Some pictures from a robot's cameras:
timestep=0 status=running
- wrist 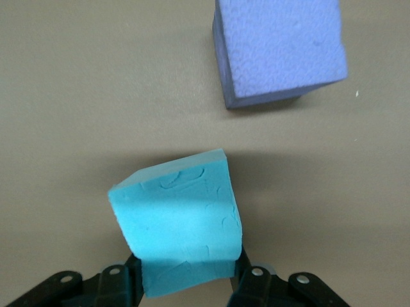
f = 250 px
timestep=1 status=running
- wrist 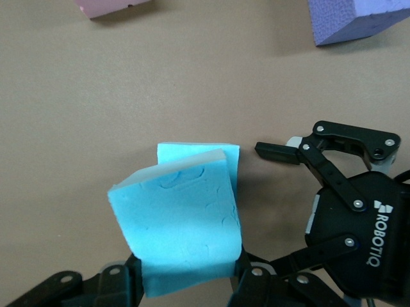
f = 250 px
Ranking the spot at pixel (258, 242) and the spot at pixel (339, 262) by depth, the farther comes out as the spot at pixel (258, 242).
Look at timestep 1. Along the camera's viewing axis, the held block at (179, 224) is one hundred twenty-five millimetres out.
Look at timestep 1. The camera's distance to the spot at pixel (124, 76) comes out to two hundred twenty-seven millimetres.
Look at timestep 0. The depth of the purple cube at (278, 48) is one hundred twenty-three millimetres.
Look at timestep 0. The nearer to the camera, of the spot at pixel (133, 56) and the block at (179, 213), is the block at (179, 213).
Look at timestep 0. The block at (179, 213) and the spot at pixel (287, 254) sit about one hundred twenty-nine millimetres from each other.
